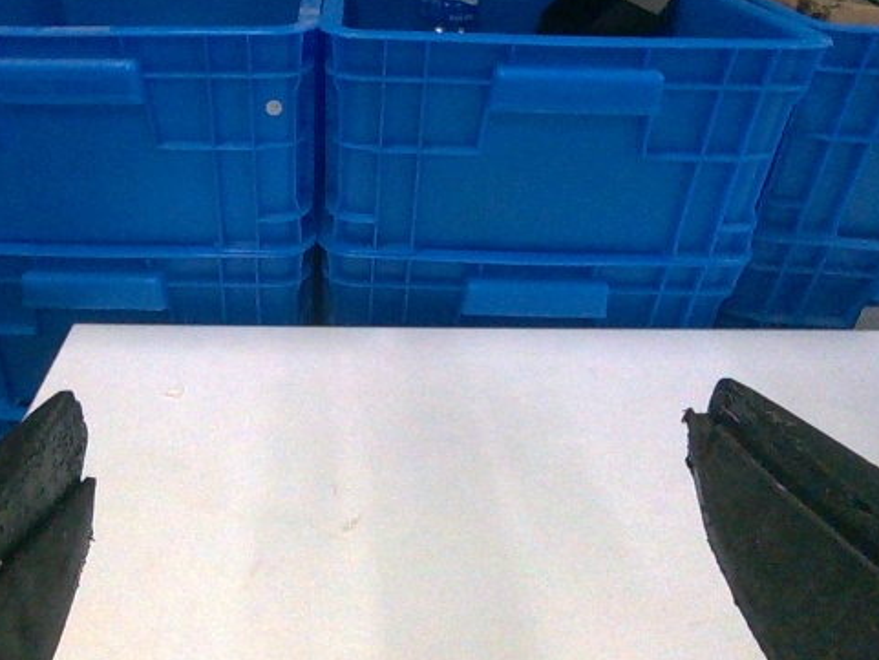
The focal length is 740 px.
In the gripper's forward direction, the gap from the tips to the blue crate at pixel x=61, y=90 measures 36.5 cm.
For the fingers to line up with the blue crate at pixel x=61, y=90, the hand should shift 17.2 cm left.
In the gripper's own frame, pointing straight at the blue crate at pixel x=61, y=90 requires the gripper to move down.
